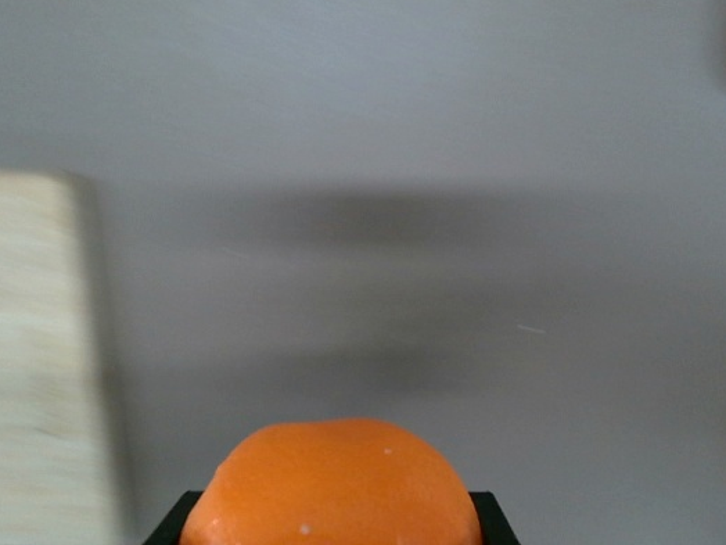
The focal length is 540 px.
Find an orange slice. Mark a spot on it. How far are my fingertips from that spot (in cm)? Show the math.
Where the fingertips would meet: at (339, 510), depth: about 16.4 cm
Orange slice: at (333, 526), depth: about 10.7 cm
Forward = object depth - fingertip depth = 10.7 - 16.4 = -5.7 cm
Right of the fingertips: about 0.2 cm
Down from the fingertips: about -1.9 cm
Total distance = sqrt(forward^2 + right^2 + down^2) = sqrt((-5.7)^2 + 0.2^2 + (-1.9)^2) = 6.0 cm
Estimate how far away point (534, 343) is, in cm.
32.4
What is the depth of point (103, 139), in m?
0.28
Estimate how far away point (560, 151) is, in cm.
28.7
